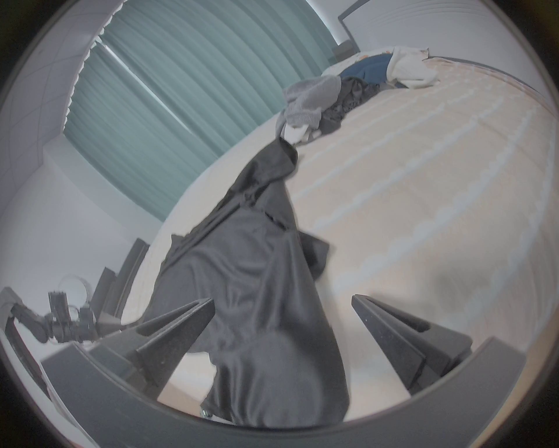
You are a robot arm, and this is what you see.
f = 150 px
The Euclidean distance from the surface at (307, 247) to the surface at (263, 355) measures 11.7 centimeters.
The distance separating the surface at (390, 188) and the surface at (410, 199) is roughly 2.8 centimeters.
Measured in 3D, the distance from the surface at (377, 228) to the surface at (333, 131) is 27.4 centimeters.
The front-to-back separation from the surface at (263, 355) back to the surface at (390, 188) is 3.2 centimeters.
